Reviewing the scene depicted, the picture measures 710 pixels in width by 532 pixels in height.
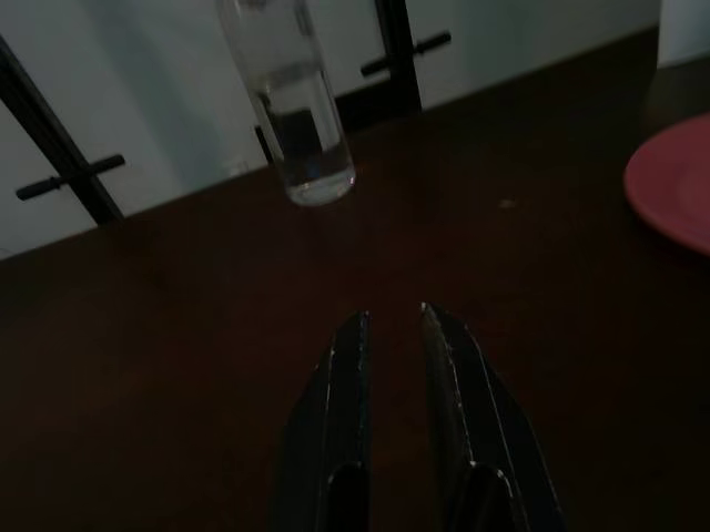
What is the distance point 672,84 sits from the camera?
1.451 ft

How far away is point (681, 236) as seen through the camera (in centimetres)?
26.2

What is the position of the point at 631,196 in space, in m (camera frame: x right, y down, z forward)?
(0.183, -0.047, 0.303)

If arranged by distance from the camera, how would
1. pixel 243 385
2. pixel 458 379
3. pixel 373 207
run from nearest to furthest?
pixel 458 379 < pixel 243 385 < pixel 373 207

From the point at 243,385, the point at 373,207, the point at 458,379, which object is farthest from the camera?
the point at 373,207

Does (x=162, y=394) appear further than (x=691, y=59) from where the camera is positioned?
No

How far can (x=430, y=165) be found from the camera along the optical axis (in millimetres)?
441

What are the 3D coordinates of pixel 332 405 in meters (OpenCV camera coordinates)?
(-0.004, 0.022, 0.073)

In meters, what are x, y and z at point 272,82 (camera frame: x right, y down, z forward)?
(-0.070, -0.150, 0.367)

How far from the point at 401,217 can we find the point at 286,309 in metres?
0.13

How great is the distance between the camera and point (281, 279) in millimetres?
362

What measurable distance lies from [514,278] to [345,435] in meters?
0.25

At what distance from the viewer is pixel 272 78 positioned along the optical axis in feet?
1.20

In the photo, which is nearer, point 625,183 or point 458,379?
point 458,379

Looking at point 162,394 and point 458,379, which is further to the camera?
point 162,394

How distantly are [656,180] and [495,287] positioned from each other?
148 millimetres

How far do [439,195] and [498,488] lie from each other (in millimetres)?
349

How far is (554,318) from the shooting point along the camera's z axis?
0.858ft

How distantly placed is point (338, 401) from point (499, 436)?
1.01 inches

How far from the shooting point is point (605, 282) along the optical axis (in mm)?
273

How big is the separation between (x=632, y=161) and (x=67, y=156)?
42.22 inches

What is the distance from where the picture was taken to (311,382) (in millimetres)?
80

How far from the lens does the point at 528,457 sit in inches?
2.63
